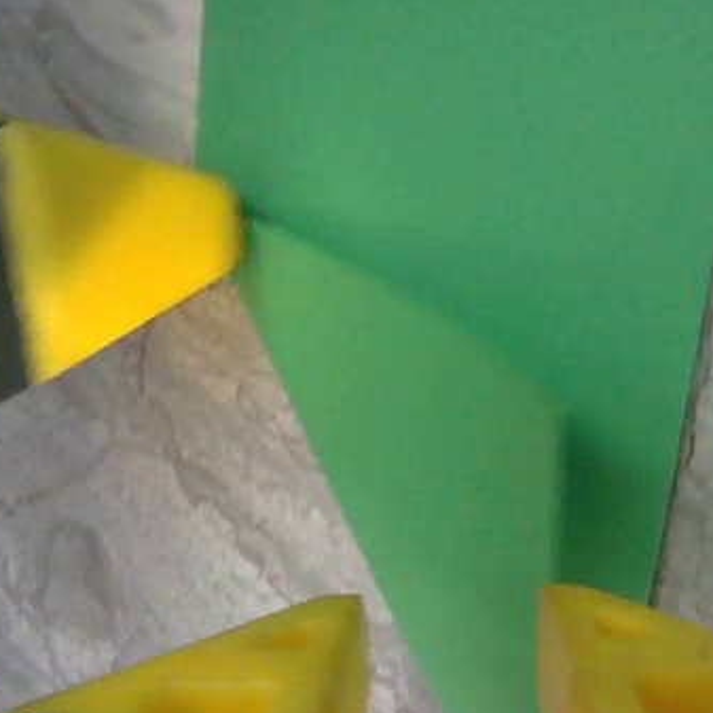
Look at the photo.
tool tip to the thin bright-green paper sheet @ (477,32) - 8.1 centimetres
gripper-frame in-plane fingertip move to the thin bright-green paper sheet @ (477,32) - Right: 0.4 centimetres / up: 5.8 centimetres
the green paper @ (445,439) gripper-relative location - Left: 0.1 centimetres / up: 0.0 centimetres / forward: 3.9 centimetres
